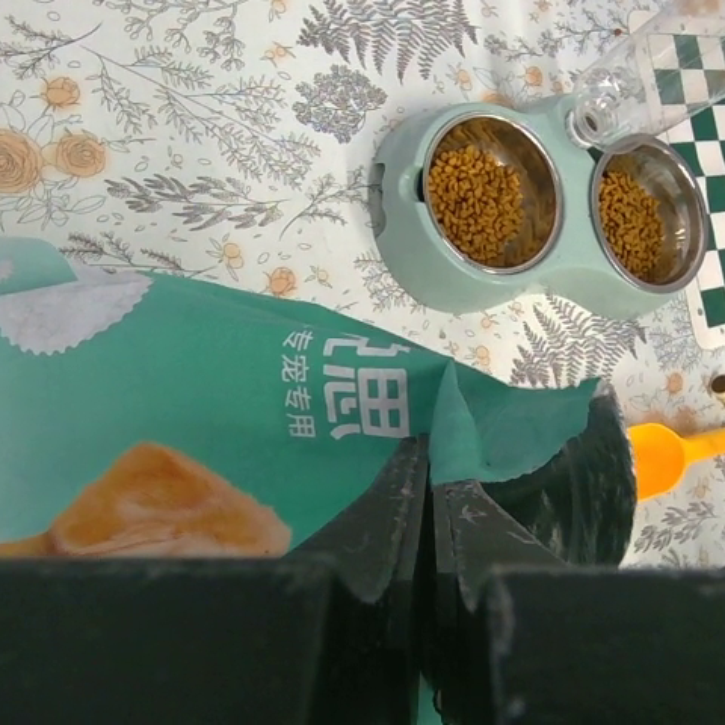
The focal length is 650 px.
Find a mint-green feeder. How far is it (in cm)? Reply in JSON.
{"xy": [574, 268], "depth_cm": 50.2}
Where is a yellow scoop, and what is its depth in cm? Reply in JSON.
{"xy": [663, 452], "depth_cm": 54.0}
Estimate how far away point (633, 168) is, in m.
0.571
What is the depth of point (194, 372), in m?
0.174
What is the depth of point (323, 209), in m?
0.467
